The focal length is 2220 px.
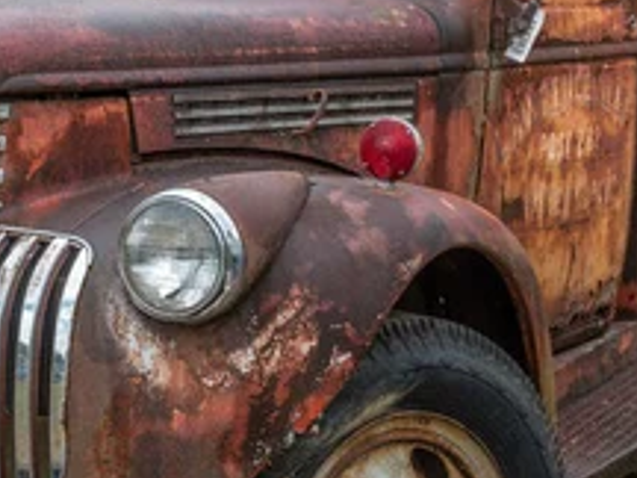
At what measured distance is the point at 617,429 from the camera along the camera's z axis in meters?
5.13

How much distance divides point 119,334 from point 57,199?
0.42 metres

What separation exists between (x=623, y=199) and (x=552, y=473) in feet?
5.16

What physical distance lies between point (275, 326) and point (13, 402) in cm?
45

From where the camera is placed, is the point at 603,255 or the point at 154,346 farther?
the point at 603,255

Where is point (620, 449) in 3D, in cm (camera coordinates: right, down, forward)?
(66, 46, 490)

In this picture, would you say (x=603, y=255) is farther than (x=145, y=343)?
Yes

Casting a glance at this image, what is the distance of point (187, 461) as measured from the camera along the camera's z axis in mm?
3629

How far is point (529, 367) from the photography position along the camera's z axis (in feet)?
14.8

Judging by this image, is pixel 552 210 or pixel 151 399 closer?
pixel 151 399

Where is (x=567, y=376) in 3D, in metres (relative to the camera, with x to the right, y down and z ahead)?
(0.59, 0.32, 5.29)

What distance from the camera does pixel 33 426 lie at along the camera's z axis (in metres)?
3.68

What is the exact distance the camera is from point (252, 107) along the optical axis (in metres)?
4.36

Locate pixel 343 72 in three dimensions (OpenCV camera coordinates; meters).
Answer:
(0.05, -0.34, 4.51)

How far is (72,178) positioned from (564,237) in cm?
170

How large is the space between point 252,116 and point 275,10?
239 mm

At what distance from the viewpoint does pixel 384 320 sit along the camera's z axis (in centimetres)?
390

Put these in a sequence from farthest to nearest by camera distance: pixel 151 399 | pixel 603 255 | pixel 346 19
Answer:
pixel 603 255 → pixel 346 19 → pixel 151 399

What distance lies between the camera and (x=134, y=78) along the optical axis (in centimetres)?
414

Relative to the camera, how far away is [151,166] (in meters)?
4.17

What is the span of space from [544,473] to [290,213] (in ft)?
2.71

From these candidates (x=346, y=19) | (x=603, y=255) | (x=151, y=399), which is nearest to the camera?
(x=151, y=399)

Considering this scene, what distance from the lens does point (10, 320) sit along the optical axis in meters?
3.69
